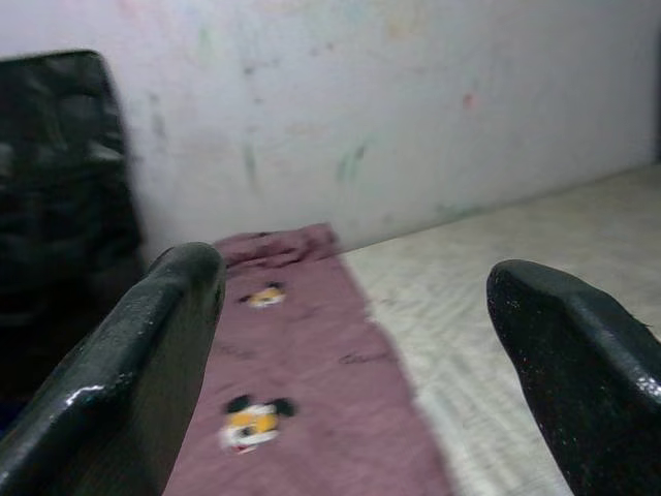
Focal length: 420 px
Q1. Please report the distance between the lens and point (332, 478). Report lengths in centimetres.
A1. 53.8 centimetres

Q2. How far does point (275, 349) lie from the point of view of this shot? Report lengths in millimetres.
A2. 859 millimetres

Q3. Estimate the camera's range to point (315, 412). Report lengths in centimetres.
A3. 66.5 centimetres

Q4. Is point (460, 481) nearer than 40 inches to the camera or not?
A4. Yes

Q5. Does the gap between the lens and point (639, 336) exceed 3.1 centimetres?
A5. Yes

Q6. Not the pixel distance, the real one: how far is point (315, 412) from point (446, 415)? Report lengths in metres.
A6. 0.202 metres

